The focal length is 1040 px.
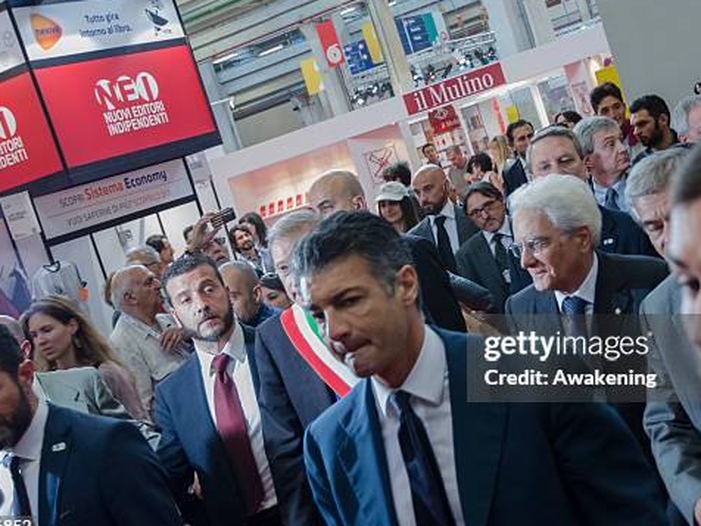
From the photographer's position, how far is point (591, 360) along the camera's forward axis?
208cm

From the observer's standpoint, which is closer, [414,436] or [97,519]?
[414,436]

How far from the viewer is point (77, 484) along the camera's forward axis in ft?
9.95

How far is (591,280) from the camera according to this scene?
3.25 metres

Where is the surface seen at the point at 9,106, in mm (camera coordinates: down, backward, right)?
(-1543, -10358, -3368)

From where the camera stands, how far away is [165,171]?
11201mm

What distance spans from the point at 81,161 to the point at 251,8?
48.0ft

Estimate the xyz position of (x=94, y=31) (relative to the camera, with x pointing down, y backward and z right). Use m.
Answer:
(-2.40, -10.83, -2.65)

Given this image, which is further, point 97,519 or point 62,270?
point 62,270

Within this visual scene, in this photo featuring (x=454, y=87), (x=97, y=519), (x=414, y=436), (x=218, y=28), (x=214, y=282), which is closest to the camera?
(x=414, y=436)

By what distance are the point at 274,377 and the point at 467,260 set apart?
2.28m

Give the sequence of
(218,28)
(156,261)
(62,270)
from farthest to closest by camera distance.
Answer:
(218,28), (62,270), (156,261)

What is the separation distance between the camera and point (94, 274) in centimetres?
1243

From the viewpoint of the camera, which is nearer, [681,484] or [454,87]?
[681,484]

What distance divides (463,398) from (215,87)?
2834cm

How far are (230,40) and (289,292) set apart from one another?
2276 centimetres

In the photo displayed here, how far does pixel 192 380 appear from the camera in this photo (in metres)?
4.03

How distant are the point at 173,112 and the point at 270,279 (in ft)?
18.7

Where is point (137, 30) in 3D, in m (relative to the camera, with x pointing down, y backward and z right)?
(-2.50, -11.21, -2.28)

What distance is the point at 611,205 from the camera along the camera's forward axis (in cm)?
520

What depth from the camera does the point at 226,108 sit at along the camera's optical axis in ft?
99.8

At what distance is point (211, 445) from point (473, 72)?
12862 millimetres

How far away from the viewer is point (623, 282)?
319 centimetres
